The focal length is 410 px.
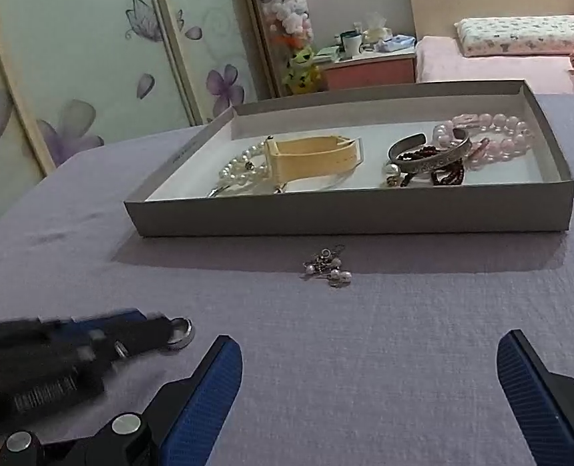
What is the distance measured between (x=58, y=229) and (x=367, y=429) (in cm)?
40.9

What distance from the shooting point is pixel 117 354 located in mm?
169

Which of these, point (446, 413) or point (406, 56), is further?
point (406, 56)

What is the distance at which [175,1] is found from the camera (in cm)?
148.7

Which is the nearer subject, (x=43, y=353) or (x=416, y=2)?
(x=43, y=353)

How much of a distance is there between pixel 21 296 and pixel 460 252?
14.66 inches

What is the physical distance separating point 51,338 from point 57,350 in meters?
0.06

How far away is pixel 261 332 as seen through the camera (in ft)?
0.71

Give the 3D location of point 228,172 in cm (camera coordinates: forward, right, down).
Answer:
(37.1, -5.4, -5.4)

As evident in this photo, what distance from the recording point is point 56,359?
0.429 feet

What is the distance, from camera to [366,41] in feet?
6.37

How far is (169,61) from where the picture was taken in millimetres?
1529

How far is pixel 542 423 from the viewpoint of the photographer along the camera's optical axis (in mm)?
71

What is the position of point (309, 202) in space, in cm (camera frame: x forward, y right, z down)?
(25.2, 1.4, -1.9)

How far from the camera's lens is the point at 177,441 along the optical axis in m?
0.08

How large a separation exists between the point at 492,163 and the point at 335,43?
2.12m

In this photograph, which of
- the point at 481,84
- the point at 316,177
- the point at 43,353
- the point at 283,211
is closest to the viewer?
the point at 43,353

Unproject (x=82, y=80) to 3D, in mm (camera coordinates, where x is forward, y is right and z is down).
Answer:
(1121, -664, -464)

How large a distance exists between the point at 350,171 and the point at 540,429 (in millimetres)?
270

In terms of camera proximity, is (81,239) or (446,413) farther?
(81,239)

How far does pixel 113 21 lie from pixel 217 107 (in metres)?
0.71

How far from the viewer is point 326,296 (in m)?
0.22

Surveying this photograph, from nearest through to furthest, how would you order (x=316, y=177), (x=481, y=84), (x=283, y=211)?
(x=283, y=211), (x=316, y=177), (x=481, y=84)
